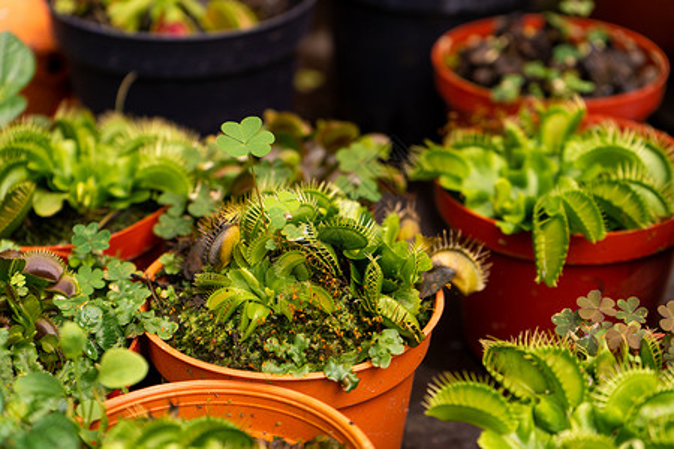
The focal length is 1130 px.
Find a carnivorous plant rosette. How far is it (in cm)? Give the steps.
Pixel: (304, 277)
Opposite edges: (161, 277), (481, 283)
Size in pixels = sqrt((481 - 161)^2 + (283 - 277)^2) = 320 px
True size ≈ 9.3 cm
Distance = focal length * true size / size in pixels = 1130 * 9.3 / 320 = 32.8 cm
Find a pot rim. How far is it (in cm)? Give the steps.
Pixel: (282, 376)
Opposite edges: (153, 343), (429, 337)
Size in pixels = sqrt((429 - 153)^2 + (343 - 337)^2) = 276 px
True size ≈ 8.2 cm
Distance = focal length * true size / size in pixels = 1130 * 8.2 / 276 = 33.6 cm
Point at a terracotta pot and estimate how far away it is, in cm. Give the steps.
Pixel: (483, 101)
Opposite edges: (435, 71), (665, 83)
Size in pixels = sqrt((665 - 435)^2 + (83 - 71)^2) = 230 px
True size ≈ 10.1 cm
Distance = focal length * true size / size in pixels = 1130 * 10.1 / 230 = 49.6 cm
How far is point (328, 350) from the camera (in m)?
0.32
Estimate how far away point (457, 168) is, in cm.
39.7
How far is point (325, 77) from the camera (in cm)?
67.8
